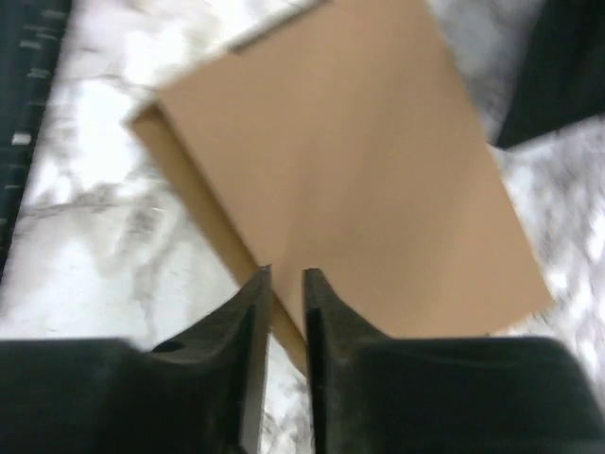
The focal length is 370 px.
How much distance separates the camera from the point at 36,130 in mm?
195

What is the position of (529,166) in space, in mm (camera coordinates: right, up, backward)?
(138, 38, -226)

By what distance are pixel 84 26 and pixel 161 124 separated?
0.213ft

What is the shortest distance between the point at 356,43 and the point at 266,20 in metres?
0.056

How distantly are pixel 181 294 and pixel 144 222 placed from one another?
0.047 m

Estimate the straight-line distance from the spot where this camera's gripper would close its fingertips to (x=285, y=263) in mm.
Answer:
40

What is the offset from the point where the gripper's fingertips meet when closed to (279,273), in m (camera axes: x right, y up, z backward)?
(-0.006, -0.005, -0.041)

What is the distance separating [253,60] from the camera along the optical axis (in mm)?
170

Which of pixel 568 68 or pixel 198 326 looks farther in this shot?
pixel 568 68

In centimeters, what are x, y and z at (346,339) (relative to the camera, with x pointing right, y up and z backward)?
(0.9, -2.3, -7.8)

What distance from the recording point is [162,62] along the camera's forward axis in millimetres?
194

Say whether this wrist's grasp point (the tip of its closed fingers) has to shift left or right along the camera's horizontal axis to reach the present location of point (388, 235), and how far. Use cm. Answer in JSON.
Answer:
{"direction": "right", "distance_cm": 5.0}

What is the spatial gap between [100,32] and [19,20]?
3.9 cm

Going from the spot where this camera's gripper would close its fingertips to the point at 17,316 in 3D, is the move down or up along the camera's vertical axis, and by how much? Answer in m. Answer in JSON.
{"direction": "down", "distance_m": 0.033}

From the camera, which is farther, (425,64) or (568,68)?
(425,64)

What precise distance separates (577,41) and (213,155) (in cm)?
15.7

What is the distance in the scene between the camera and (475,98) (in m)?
0.214

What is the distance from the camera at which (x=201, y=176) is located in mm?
191

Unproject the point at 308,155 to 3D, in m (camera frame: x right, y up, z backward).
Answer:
(0.002, 0.035, -0.179)

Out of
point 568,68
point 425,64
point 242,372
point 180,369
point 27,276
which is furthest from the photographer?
point 27,276

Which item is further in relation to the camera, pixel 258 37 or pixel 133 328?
pixel 133 328

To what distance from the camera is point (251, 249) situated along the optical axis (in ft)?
0.607

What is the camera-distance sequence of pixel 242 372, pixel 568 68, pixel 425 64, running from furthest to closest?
pixel 425 64
pixel 568 68
pixel 242 372

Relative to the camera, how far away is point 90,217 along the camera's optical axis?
207 millimetres

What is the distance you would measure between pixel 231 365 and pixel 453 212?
160 mm

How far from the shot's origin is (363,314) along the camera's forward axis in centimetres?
19.8

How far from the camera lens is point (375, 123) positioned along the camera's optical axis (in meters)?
0.180
